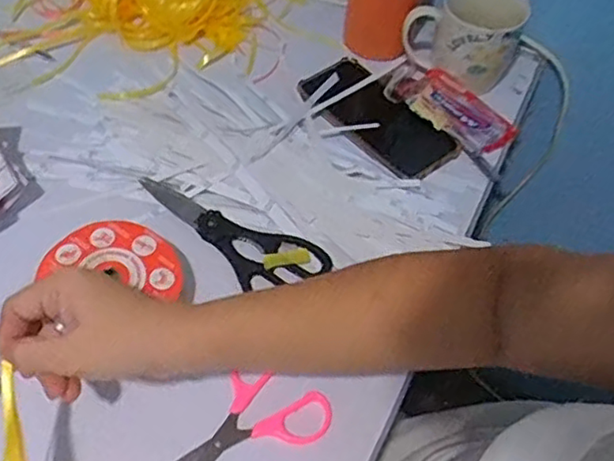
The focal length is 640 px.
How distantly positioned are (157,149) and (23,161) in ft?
0.424

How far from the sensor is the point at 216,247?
1.807 feet

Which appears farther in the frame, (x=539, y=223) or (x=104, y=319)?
(x=539, y=223)

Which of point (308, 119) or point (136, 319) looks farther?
point (308, 119)

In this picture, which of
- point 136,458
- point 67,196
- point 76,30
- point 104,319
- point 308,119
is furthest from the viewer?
point 76,30

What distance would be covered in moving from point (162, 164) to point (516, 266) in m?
0.347

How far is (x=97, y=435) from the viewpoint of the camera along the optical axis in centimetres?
45.5

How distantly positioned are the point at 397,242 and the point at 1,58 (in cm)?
46.5

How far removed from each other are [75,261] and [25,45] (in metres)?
0.327

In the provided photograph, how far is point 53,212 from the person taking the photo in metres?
0.568

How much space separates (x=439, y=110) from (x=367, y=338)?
0.323 m

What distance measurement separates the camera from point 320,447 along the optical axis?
457 mm

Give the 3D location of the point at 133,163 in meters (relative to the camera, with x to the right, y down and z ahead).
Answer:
(-0.165, -0.064, 0.596)

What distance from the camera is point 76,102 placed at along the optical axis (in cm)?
64.0

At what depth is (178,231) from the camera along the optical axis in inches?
22.09

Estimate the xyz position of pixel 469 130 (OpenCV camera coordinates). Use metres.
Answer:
(0.161, -0.098, 0.644)

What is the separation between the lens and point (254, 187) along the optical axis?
581 mm

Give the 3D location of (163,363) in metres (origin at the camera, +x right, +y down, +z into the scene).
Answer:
(-0.088, 0.081, 0.383)

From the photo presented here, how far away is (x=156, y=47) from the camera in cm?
70.1

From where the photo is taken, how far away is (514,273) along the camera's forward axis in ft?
1.227

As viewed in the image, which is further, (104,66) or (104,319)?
(104,66)

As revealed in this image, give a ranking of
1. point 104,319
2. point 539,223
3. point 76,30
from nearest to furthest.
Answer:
point 104,319, point 76,30, point 539,223

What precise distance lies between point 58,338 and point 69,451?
126 mm
